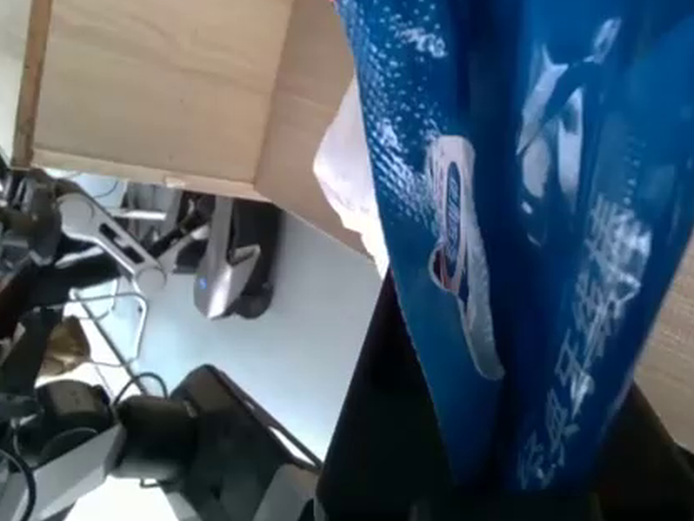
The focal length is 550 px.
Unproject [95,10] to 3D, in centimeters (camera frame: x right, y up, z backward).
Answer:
(-24.5, 24.7, -57.1)

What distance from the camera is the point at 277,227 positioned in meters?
1.988

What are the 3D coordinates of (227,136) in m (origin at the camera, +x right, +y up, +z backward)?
(-0.143, 0.154, -0.694)

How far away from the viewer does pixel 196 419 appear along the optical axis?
0.604 m

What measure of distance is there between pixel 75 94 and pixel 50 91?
22mm

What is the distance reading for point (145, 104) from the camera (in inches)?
24.82

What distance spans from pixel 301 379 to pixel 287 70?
4.394ft

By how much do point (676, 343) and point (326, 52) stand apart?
46.5cm

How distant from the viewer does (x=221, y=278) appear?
74.20 inches

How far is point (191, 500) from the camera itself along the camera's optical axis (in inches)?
22.94

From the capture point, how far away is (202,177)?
0.699m

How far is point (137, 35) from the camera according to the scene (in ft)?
1.965

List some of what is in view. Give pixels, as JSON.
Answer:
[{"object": "blue-and-white plastic pouch", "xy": [556, 212]}]

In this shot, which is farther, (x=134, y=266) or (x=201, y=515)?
(x=134, y=266)

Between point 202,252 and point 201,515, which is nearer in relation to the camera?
point 201,515

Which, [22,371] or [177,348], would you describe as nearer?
[22,371]

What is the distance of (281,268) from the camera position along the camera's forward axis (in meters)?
1.981

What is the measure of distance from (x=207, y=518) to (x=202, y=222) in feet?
5.021
